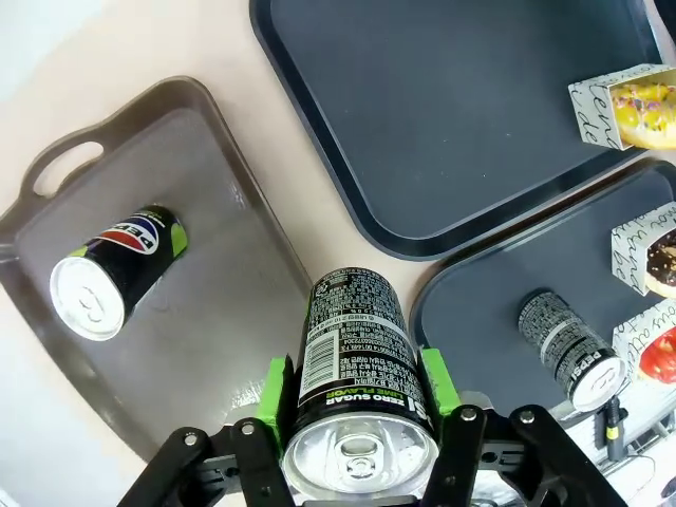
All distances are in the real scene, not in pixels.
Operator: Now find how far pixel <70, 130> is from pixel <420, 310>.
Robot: About 34.2 cm.
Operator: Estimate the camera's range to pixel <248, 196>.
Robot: That's 28.1 cm.
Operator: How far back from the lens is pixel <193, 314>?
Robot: I'd say 31.7 cm.
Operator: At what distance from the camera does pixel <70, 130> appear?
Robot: Roughly 25.3 cm.
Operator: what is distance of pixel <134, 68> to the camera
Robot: 24.0 cm.
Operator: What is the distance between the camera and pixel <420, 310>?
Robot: I'd say 32.7 cm.
